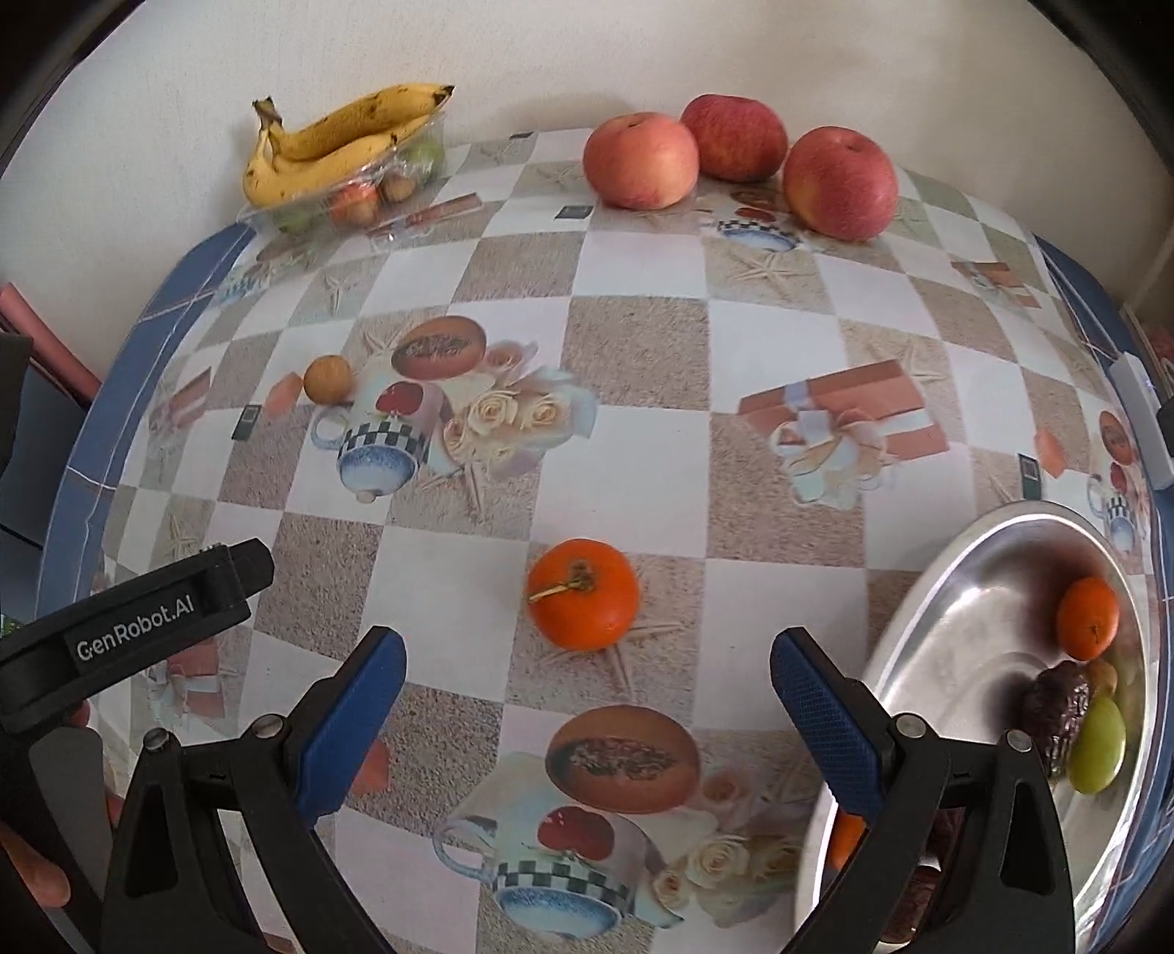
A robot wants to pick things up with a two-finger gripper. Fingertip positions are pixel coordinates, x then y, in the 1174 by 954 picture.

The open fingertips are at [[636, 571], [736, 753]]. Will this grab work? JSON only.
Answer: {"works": false, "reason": "finger_hits_object"}

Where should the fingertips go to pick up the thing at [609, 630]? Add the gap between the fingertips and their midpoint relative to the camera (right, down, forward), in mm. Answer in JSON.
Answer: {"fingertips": [[517, 647], [657, 554]], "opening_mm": 59, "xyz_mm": [1, 34, 155]}

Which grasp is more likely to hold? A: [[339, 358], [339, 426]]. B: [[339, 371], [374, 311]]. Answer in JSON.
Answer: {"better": "A", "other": "finger_hits_object"}

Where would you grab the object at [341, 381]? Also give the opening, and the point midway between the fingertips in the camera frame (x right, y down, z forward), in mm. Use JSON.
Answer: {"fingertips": [[322, 426], [354, 356]], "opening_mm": 45, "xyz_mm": [-131, -61, 210]}

